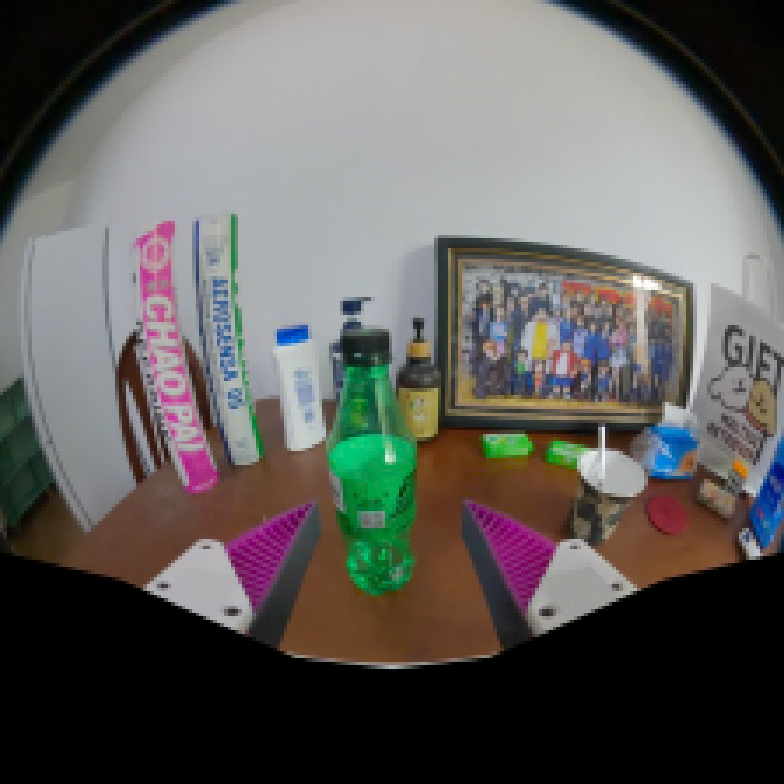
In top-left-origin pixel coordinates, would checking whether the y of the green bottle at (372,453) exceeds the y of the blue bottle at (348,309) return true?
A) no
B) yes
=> B
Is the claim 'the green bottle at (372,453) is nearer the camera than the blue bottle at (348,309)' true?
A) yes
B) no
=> A
